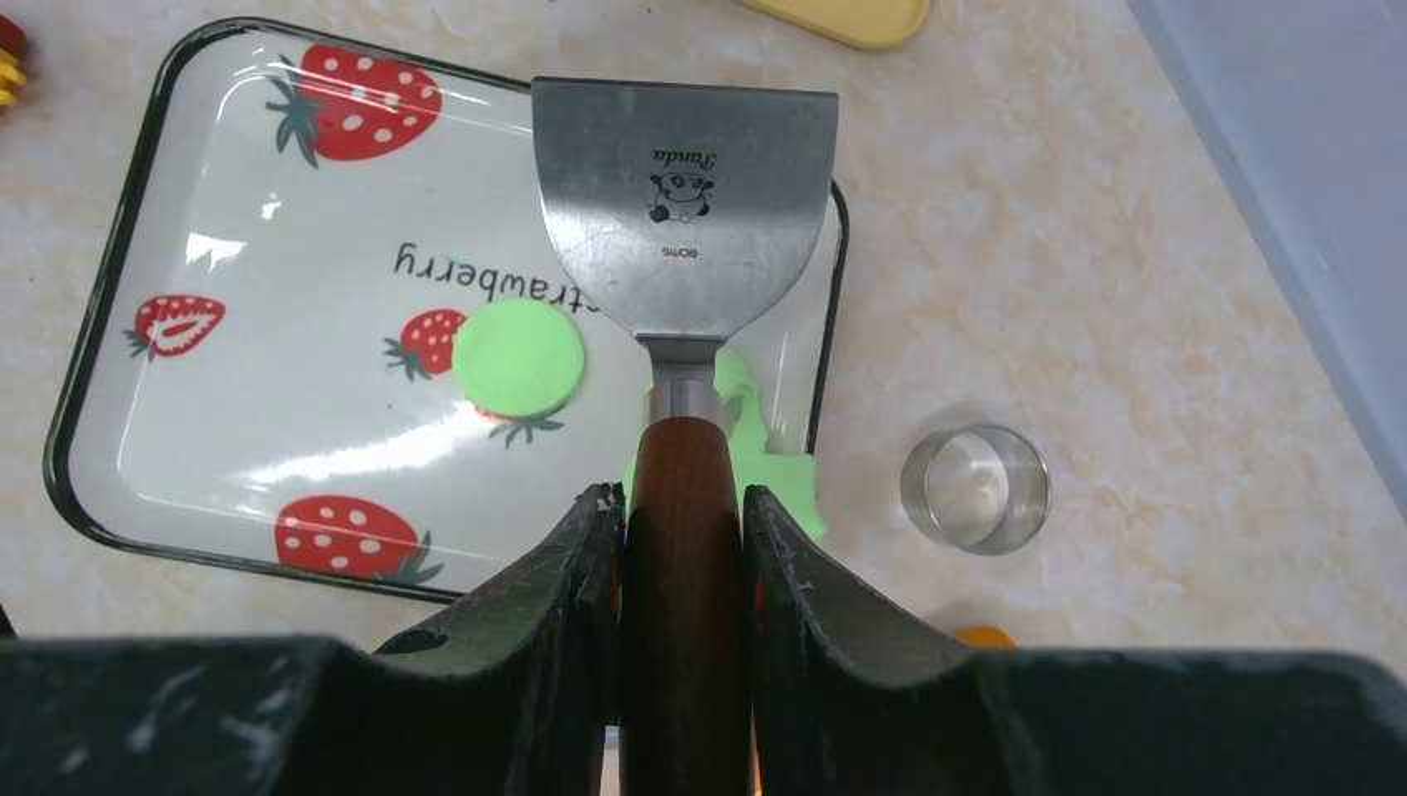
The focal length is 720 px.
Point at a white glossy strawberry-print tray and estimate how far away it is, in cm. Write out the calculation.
Location: (276, 446)
Edges: (310, 576), (438, 64)
Span in pixels = sqrt((438 - 310)^2 + (576 - 64)^2) = 528 px
Actual span ≈ 27.0 cm
Depth = focal length * actual span / span in pixels = 720 * 27.0 / 528 = 36.8 cm
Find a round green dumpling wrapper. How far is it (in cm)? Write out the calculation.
Location: (520, 352)
Edges: (452, 359), (584, 359)
Span in pixels = 584 - 452 = 132 px
Actual span ≈ 6.7 cm
Depth = focal length * actual span / span in pixels = 720 * 6.7 / 132 = 36.5 cm
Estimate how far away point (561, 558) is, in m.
0.101
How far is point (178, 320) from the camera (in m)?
0.349
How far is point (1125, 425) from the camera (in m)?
0.427
